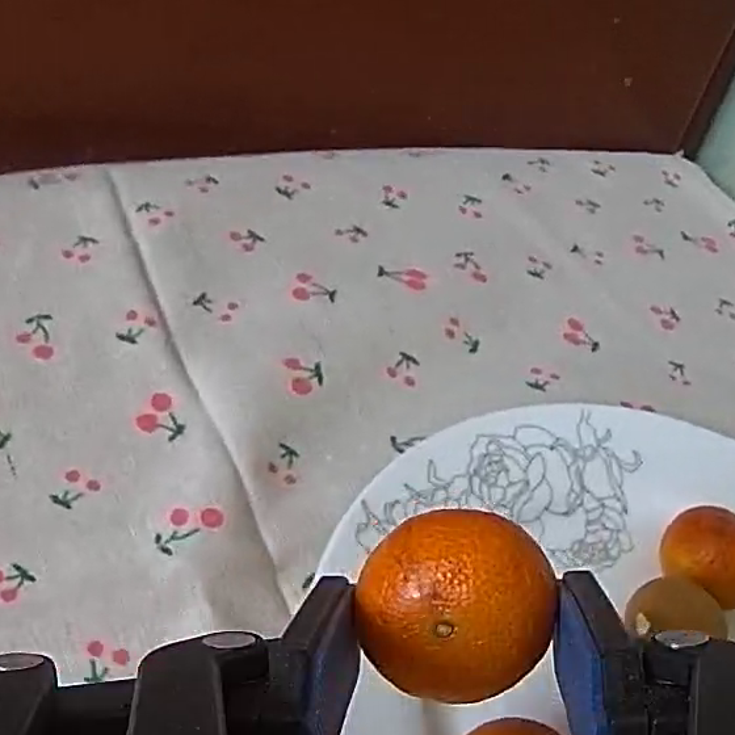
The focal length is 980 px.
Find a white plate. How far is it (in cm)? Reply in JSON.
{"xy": [596, 482], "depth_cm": 28.7}
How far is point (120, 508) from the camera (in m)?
0.238
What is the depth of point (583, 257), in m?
0.386
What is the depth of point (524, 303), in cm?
35.3
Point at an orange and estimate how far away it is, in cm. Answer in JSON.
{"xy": [458, 593], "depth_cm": 13.6}
